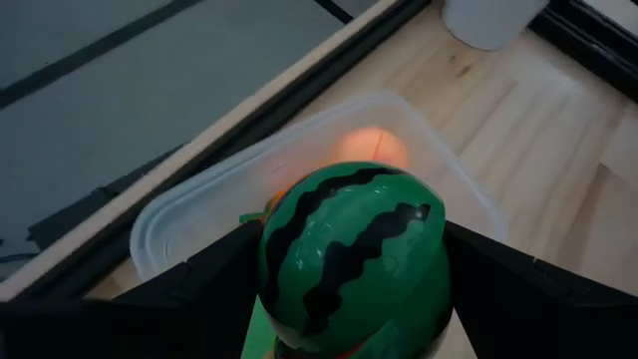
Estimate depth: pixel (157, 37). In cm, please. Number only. 133.6
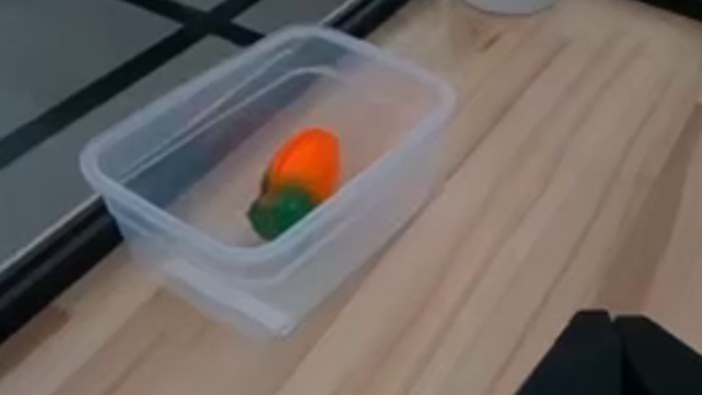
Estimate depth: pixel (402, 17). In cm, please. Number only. 70.6
